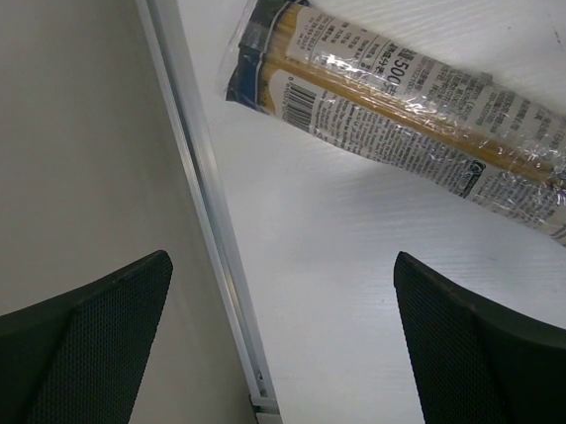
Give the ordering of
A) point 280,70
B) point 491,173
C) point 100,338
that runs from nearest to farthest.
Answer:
point 100,338 < point 491,173 < point 280,70

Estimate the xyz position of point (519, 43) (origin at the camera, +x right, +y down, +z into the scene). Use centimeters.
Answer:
(12.5, -8.9, 20.0)

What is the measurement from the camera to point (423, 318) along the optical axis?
0.368 feet

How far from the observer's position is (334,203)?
0.265m

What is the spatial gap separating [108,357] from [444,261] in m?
0.206

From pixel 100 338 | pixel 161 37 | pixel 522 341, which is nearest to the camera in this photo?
pixel 522 341

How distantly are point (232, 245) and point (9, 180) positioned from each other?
6.23 inches

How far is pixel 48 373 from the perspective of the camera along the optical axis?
3.10 inches

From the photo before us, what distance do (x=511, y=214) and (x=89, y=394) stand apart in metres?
0.198

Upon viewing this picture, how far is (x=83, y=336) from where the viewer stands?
0.299 ft

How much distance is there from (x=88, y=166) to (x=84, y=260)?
0.068 meters

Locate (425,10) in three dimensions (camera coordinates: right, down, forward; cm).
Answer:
(8.0, -11.3, 21.4)

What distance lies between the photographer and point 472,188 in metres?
0.198

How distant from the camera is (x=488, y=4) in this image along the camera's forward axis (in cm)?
20.1

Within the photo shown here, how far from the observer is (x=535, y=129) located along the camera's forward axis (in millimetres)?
178

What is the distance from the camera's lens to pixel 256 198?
291mm

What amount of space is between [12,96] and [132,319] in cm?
20.4

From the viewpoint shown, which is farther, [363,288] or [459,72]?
[363,288]

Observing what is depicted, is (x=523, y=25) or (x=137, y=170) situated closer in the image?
(x=523, y=25)

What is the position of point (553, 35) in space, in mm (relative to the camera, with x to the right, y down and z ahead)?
(138, -91, 193)

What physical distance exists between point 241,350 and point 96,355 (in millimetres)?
280

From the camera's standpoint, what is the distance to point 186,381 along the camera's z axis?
0.332 m

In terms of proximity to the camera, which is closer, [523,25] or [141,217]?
[523,25]
